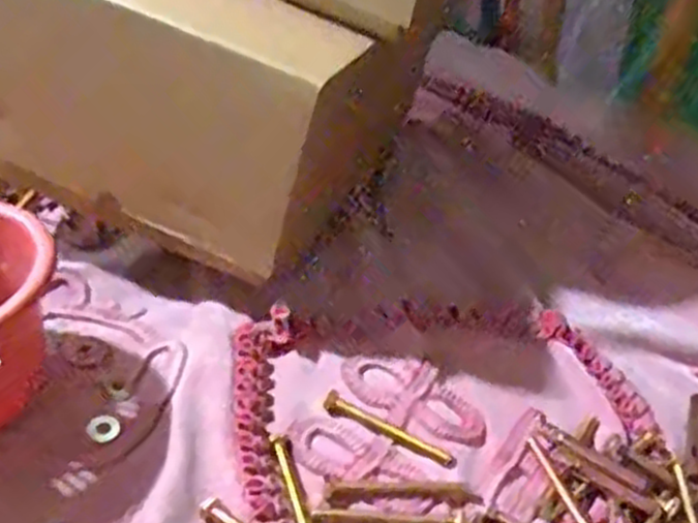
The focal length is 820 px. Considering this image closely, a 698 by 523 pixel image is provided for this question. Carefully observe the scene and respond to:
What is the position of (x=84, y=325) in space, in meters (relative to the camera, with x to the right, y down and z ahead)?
(-0.219, 0.053, 0.678)

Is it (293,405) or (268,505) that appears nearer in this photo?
(268,505)

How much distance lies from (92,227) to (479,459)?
0.40 meters

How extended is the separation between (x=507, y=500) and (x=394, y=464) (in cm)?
8.4

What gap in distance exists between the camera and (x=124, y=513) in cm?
54.3

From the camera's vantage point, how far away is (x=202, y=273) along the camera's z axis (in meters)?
0.76

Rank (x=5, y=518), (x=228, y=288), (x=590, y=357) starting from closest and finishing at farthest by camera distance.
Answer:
(x=5, y=518)
(x=590, y=357)
(x=228, y=288)

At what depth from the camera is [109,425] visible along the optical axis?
602mm

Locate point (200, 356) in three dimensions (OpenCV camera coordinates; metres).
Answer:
(-0.119, 0.076, 0.653)

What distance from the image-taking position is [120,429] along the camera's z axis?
0.60 metres

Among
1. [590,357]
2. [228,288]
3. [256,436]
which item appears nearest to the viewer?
[256,436]

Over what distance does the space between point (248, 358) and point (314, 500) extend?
0.455 feet

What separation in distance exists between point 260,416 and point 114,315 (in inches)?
6.60

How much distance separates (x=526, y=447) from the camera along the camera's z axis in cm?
61.0

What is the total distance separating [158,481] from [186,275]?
0.791 feet

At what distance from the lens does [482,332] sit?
690mm

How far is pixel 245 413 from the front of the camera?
609 millimetres

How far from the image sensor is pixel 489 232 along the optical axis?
77.6 cm

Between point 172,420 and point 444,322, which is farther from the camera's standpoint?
point 444,322

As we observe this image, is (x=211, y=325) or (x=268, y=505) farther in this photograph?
(x=211, y=325)

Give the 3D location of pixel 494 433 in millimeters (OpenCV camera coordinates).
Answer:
(111, 132, 619)

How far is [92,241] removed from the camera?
74.4cm

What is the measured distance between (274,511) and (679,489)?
279 millimetres
